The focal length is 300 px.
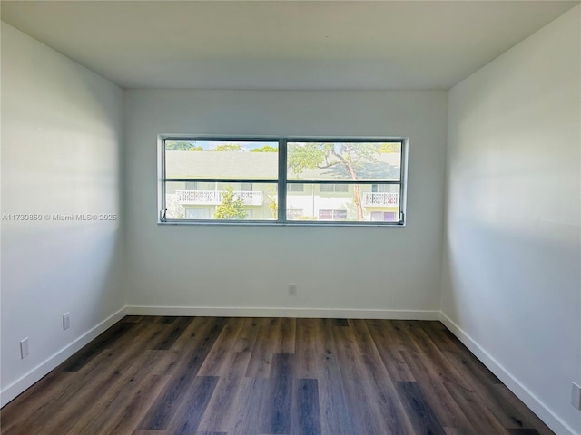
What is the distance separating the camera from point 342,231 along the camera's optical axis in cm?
323

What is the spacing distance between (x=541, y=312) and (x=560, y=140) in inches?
41.6

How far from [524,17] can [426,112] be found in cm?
135

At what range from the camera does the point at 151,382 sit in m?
2.18

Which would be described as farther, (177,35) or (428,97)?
(428,97)

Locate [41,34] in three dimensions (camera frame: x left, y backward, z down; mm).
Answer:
(1699, -2051, -1247)

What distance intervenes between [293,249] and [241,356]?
3.89ft

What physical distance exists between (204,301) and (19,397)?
1.59 metres

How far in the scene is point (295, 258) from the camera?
3.26m

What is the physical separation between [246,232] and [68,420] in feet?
6.53

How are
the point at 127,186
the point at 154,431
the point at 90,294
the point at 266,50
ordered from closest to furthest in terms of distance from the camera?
the point at 154,431 < the point at 266,50 < the point at 90,294 < the point at 127,186

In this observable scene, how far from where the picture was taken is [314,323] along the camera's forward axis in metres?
3.18

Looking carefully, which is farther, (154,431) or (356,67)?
(356,67)

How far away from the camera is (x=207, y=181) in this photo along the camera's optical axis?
3291 millimetres

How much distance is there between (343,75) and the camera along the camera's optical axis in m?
2.68

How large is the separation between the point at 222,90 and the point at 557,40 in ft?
8.77

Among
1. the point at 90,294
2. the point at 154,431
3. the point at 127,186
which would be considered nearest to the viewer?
the point at 154,431

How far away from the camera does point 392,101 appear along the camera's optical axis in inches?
123

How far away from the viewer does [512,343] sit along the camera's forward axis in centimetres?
216

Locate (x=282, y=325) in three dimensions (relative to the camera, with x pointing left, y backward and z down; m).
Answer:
(0.08, -3.11, 1.12)

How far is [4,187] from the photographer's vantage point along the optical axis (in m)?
1.90

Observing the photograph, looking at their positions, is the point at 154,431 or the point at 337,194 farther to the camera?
the point at 337,194

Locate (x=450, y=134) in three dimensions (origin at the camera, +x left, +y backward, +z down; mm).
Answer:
(-1628, -3057, -844)
